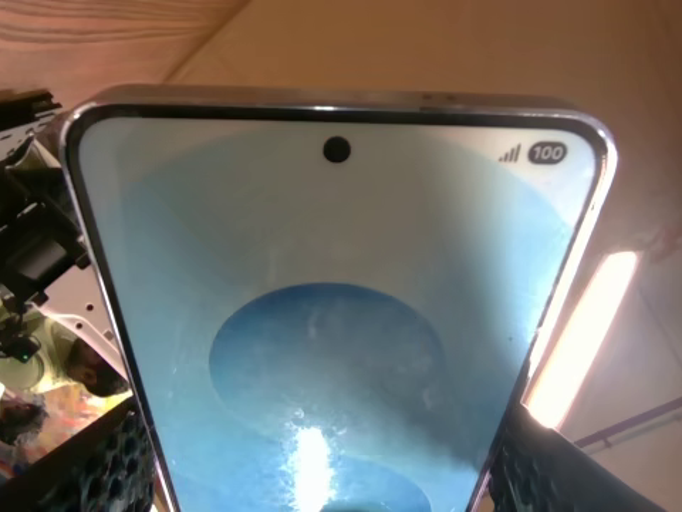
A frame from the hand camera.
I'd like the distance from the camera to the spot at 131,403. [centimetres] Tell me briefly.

The distance between the lens and the spot at 131,403 is 8.3 centimetres.

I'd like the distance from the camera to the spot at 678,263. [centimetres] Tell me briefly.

The distance between the lens and the spot at 678,263 is 252.7 centimetres.

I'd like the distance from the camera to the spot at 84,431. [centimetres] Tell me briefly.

The distance between the lens and the spot at 84,431 is 7.3 centimetres.

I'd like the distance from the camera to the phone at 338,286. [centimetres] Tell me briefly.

The distance between the lens and the phone at 338,286 is 7.6 centimetres.

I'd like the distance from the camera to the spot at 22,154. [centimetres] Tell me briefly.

The distance between the lens and the spot at 22,154 is 46.3 centimetres.

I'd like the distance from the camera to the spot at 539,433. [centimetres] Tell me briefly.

The distance between the lens and the spot at 539,433 is 7.7 centimetres.

